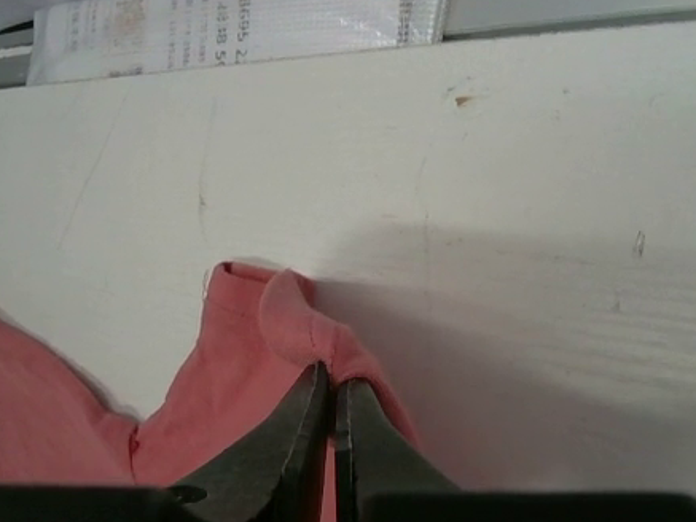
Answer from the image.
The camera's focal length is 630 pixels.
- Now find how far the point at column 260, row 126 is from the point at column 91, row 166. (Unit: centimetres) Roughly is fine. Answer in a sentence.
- The actual distance between the point at column 91, row 166 and the point at column 260, row 126 is close to 13 cm.
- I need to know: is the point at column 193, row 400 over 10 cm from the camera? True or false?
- True.
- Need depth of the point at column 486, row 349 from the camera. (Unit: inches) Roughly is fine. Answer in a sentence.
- The point at column 486, row 349 appears at a camera distance of 8 in.
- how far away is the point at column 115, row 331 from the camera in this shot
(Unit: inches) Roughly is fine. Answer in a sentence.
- Along the camera's viewing axis, the point at column 115, row 331 is 13 in out.
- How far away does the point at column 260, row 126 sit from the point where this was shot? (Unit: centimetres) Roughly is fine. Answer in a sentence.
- The point at column 260, row 126 has a depth from the camera of 28 cm.
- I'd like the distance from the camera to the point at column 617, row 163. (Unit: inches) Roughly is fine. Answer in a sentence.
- From where the picture was taken, the point at column 617, row 163 is about 7 in away.
